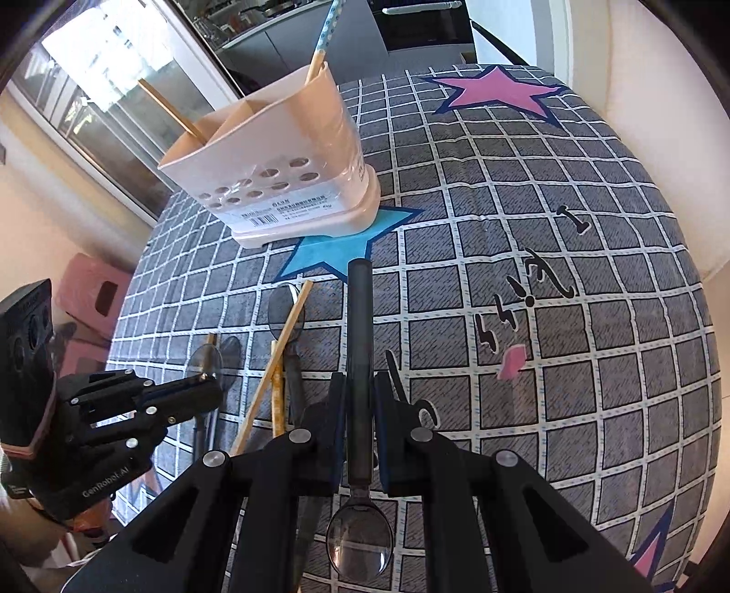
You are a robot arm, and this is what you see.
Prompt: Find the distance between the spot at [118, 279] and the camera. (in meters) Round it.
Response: The camera is 1.04 meters from the spot at [118, 279].

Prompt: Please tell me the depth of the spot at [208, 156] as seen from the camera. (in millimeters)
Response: The camera is 155 millimeters from the spot at [208, 156].

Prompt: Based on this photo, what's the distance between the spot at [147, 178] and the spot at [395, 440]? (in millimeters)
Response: It's about 1144 millimeters.

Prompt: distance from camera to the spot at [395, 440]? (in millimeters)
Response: Looks like 80 millimeters.

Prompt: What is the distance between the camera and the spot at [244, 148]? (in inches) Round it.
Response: Approximately 6 inches.

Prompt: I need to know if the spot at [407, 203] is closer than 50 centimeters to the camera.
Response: Yes.

